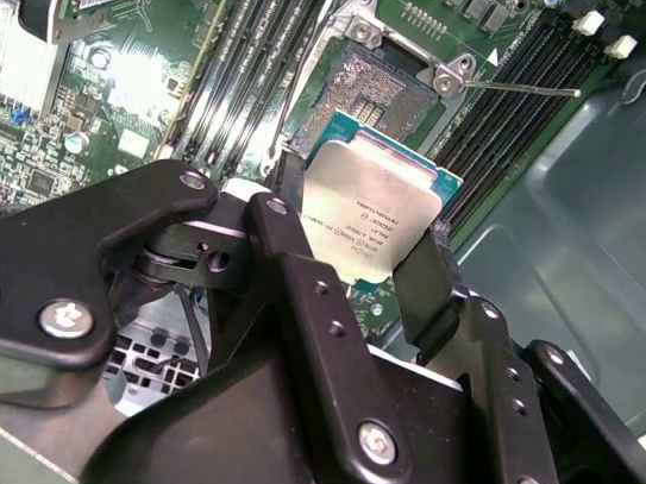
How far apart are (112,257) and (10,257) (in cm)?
1.8

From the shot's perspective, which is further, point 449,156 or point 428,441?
point 449,156

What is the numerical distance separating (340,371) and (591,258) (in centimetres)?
16.3

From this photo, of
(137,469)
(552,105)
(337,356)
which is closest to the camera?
(137,469)

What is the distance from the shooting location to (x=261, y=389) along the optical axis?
0.070 m

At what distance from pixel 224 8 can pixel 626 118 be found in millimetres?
186

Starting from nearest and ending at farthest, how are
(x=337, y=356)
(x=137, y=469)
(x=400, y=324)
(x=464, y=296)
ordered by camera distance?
(x=137, y=469) < (x=337, y=356) < (x=464, y=296) < (x=400, y=324)

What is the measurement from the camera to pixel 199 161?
241mm

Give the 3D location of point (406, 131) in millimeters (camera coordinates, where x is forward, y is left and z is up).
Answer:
(236, -42, 56)

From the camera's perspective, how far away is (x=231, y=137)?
9.26 inches

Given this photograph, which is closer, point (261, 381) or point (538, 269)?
point (261, 381)

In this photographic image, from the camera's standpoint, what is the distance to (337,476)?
0.192 ft

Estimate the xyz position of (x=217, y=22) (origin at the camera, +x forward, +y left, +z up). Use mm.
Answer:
(208, 47, 98)

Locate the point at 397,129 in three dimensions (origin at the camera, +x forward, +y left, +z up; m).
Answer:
(0.235, -0.037, 0.056)

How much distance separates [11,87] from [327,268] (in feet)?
0.674

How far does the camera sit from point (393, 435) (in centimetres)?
6.4

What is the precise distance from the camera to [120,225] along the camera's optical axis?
0.083 m

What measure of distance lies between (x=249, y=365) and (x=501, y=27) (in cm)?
20.4

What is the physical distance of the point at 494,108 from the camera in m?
0.232

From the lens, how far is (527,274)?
0.221 meters

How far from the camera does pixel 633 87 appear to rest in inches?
8.22

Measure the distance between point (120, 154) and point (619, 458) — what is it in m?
0.238
